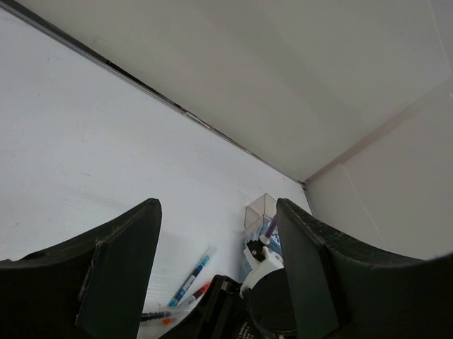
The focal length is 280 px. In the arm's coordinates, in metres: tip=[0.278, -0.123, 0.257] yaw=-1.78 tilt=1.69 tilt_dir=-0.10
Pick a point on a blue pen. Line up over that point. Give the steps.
Blue pen: pixel (173, 303)
Going straight down, the gripper lands at: (54, 328)
Offset right in the image ≈ 0.132 m
Offset up in the image ≈ 0.063 m
Image right, in the arm's axes = (cos(yaw), sin(yaw)) = (cos(-1.78), sin(-1.78)) = (-0.208, -0.978)
Image up, in the arm's axes = (-sin(yaw), cos(yaw)) = (0.978, -0.208)
Move = offset right · image right + offset up · image up = 0.132 · (-0.208, -0.978) + 0.063 · (0.978, -0.208) = (0.034, -0.142) m
Target = tip + move = (0.278, -0.123) + (0.034, -0.142) = (0.312, -0.265) m
Length of the move = √(0.034² + (-0.142)²) = 0.146 m
Already lined up (within 0.02 m)? 0.146 ≥ 0.02, so no
